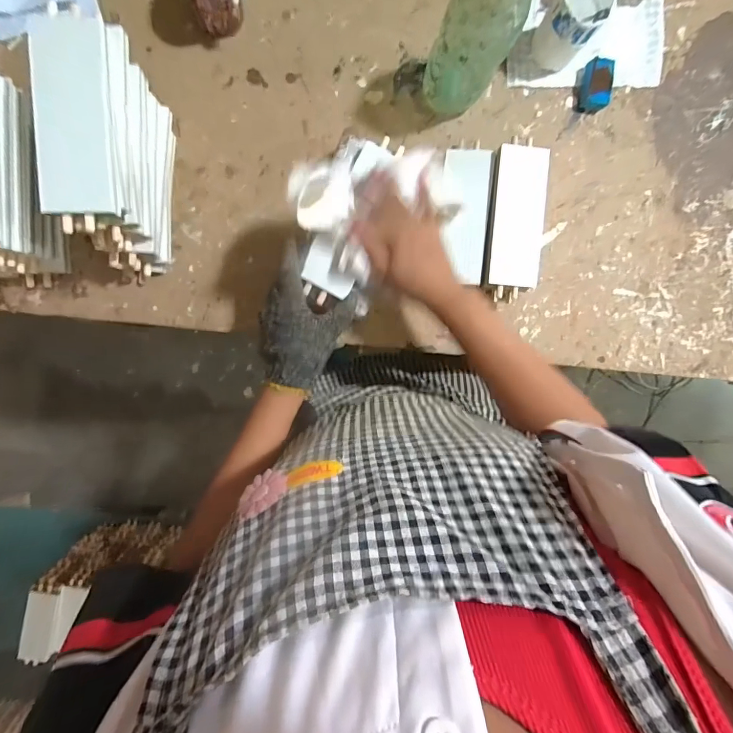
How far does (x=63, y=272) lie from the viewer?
19.84 inches

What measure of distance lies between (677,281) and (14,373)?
1691 mm

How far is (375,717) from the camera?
152 mm

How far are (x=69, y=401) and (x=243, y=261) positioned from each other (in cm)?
110.5

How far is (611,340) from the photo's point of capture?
592mm

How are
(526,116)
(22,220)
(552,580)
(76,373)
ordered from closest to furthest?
1. (552,580)
2. (22,220)
3. (526,116)
4. (76,373)

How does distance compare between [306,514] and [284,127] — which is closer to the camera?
[306,514]

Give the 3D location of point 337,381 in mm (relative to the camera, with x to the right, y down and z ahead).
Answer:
(-46, 23, 630)

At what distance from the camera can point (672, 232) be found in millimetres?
598

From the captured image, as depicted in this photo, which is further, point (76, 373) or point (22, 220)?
point (76, 373)

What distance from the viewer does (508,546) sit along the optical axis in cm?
21.2

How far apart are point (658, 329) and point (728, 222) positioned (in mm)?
197

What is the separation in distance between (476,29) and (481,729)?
551 mm

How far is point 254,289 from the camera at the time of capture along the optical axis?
54.3 centimetres

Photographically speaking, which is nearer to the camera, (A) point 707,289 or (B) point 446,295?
(B) point 446,295

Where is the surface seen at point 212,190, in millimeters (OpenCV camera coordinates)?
(-201, -230, 524)

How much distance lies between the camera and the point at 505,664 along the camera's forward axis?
16.2 centimetres

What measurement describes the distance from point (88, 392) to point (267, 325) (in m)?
1.16

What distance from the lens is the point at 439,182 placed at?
545 mm

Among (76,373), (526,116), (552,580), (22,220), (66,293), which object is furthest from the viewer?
(76,373)

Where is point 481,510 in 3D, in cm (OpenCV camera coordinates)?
(6.6, 8.3, 23.2)

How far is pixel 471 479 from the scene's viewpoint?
0.25m

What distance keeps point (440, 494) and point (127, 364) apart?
4.384 feet
